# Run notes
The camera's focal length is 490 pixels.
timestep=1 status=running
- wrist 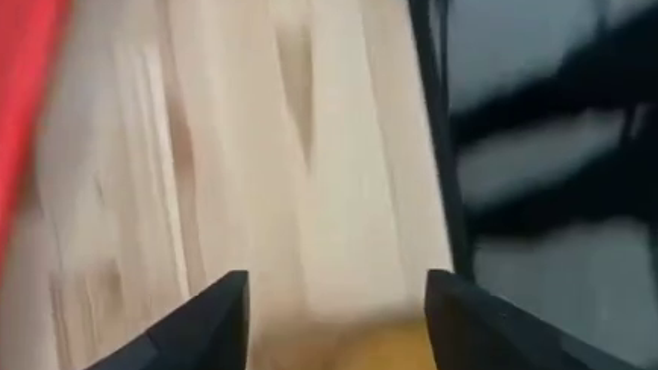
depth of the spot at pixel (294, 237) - 36.8 centimetres
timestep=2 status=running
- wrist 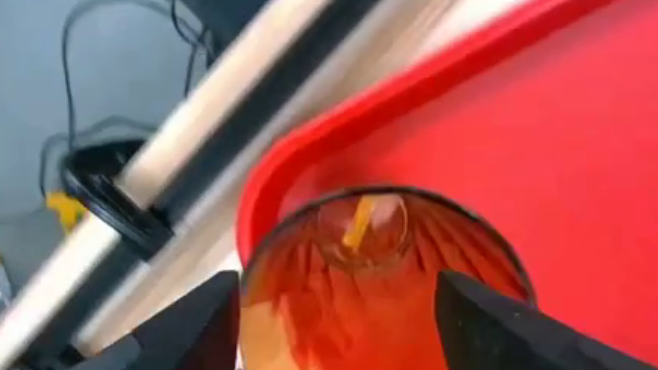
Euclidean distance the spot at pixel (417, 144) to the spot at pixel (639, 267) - 15.2 centimetres
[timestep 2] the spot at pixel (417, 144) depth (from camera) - 29.3 centimetres
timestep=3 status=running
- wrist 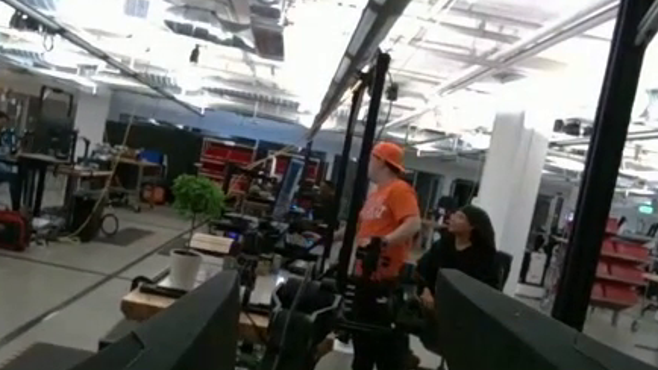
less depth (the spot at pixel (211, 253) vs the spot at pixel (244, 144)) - the spot at pixel (211, 253)
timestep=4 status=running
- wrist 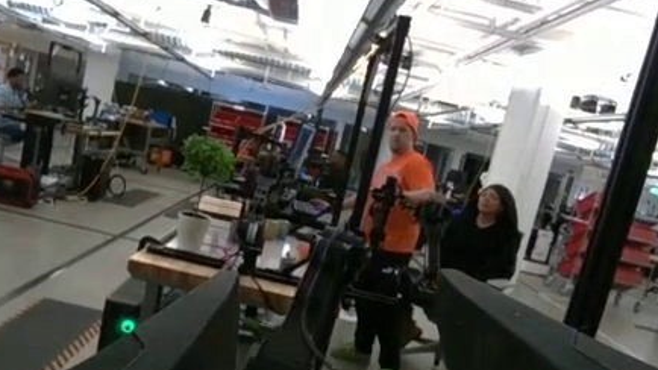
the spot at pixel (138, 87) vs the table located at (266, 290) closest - the table located at (266, 290)
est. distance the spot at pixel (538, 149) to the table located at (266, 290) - 421.8 centimetres
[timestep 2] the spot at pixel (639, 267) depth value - 30.1 centimetres
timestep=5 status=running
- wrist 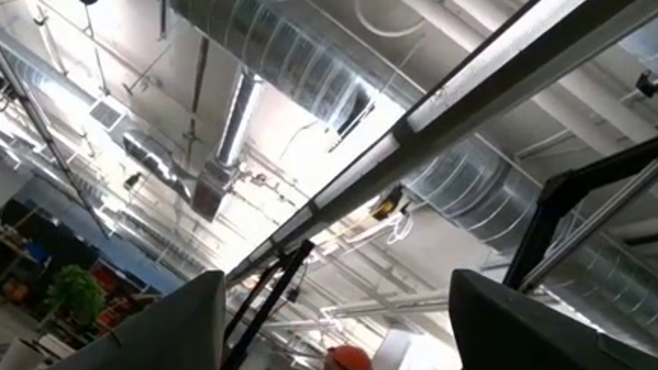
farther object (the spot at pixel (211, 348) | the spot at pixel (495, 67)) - the spot at pixel (495, 67)
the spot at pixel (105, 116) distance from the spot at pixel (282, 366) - 338.5 centimetres
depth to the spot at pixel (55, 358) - 179.0 centimetres
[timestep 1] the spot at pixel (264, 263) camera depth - 35.6 centimetres
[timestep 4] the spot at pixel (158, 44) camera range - 578.0 centimetres
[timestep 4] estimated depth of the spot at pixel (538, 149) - 514.4 centimetres
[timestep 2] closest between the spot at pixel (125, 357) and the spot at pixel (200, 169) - the spot at pixel (125, 357)
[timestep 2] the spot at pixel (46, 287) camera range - 30.4 centimetres
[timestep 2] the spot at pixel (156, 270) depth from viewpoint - 31.0 centimetres
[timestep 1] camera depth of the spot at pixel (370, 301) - 38.4 centimetres
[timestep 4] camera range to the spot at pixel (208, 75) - 602.1 centimetres
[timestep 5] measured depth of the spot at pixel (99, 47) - 426.1 centimetres
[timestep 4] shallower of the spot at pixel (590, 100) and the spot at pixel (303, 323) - the spot at pixel (303, 323)
